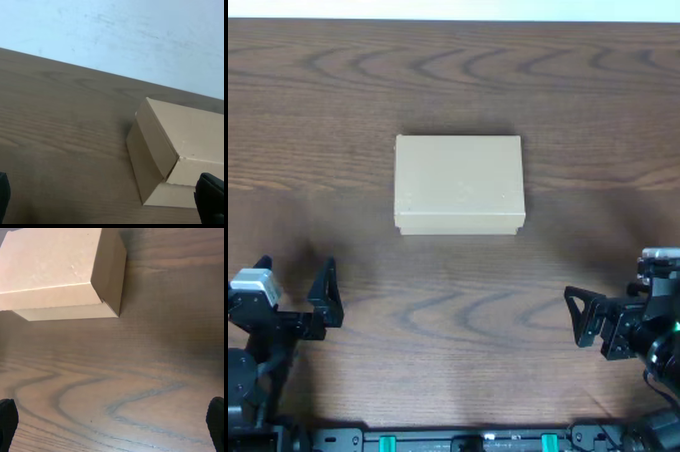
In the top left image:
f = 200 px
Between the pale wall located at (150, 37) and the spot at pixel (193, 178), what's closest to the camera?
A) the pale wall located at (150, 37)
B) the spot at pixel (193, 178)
B) the spot at pixel (193, 178)
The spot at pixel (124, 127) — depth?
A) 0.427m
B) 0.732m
A) 0.427m
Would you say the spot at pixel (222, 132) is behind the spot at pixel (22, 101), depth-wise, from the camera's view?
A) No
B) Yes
A) No
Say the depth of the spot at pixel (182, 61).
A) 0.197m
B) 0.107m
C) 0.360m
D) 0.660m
D) 0.660m
